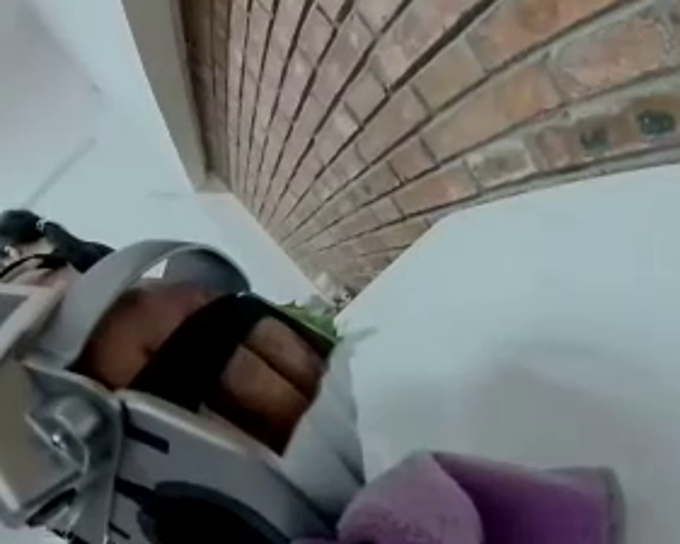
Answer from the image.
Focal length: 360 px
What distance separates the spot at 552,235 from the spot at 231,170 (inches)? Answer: 64.5 in
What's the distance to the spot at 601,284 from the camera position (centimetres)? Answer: I'd say 18.0 cm.
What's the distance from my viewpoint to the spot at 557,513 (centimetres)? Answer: Depth: 7.7 cm.
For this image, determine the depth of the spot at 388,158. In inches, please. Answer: The camera is 24.4 in from the spot at 388,158.
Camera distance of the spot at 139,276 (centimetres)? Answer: Roughly 12.4 cm.
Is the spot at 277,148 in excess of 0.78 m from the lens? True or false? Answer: True.
